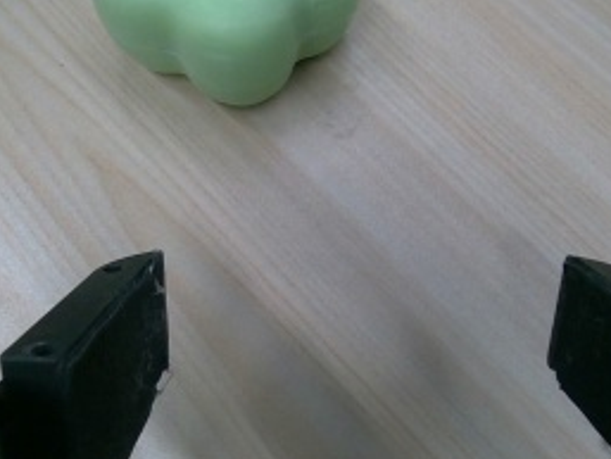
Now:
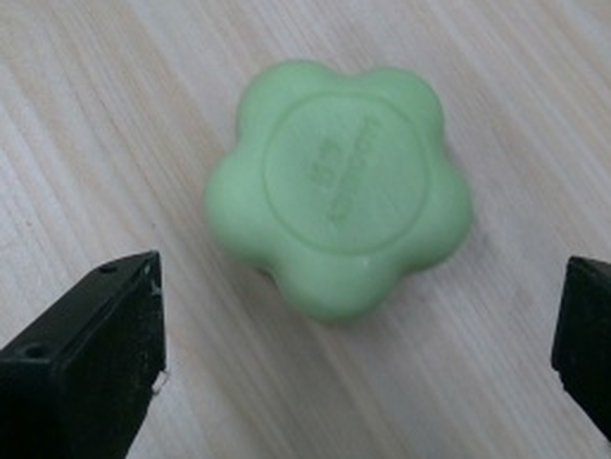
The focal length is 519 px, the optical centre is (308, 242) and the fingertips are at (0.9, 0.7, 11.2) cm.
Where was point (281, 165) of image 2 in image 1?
out of view
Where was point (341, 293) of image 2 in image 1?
[234, 23]
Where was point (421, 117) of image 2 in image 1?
out of view
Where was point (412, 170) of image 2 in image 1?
out of view
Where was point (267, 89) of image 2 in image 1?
out of view
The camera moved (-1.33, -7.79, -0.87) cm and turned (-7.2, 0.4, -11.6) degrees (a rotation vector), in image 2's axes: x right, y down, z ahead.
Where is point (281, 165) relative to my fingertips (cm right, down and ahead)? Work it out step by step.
Match in image 1: out of view, so can't triangulate
Depth ≈ 11.9 cm
Right of the camera = (x − centre x) × depth ÷ focal length = (281 − 308) × 11.9 ÷ 519 = -0.6 cm
Down from the camera = (y − centre y) × depth ÷ focal length = (165 − 242) × 11.9 ÷ 519 = -1.8 cm
From the fingertips = (right, down, depth) − fingertips = (-0.6, -1.8, 11.9) − (0.9, 0.7, 11.2) = (-1.5, -2.5, 0.7) cm
Between the fingers? no
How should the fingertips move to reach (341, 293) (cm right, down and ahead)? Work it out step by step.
Match in image 1: (234, 23)
Lens distortion: small
Without the rotation = (234, 23) rotated by (7.2, -0.4, 11.6) degrees = (281, -70)
Shift in y = -70 − 293 = -363 px
Pixels from centre = -70 − 242 = -312 px
Depth = (focal length × move down − pixels from centre × move ahead) ÷ shift = (519 × (-7.79) − (-312) × (-0.87)) ÷ (-363) = (-4043.01 − 271.44) ÷ (-363) = -4314.45 ÷ (-363) = 11.9 cm
Right of the camera = (x − centre x) × depth ÷ focal length = (341 − 308) × 11.9 ÷ 519 = 0.8 cm
Down from the camera = (y − centre y) × depth ÷ focal length = (293 − 242) × 11.9 ÷ 519 = 1.2 cm
From the fingertips = (right, down, depth) − fingertips = (0.8, 1.2, 11.9) − (0.9, 0.7, 11.2) = (-0.1, 0.5, 0.7) cm
Between the fingers? yes
